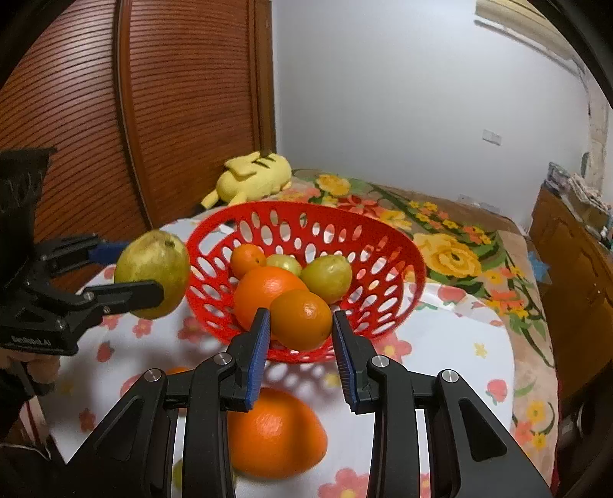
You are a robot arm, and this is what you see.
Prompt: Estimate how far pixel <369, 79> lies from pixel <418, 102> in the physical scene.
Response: About 42 cm apart.

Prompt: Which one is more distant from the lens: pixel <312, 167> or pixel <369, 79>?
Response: Farther: pixel <312, 167>

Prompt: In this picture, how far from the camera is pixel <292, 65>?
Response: 162 cm, roughly.

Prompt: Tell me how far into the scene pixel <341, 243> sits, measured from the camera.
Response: Depth: 32 cm.

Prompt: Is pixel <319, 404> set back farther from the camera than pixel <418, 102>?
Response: no

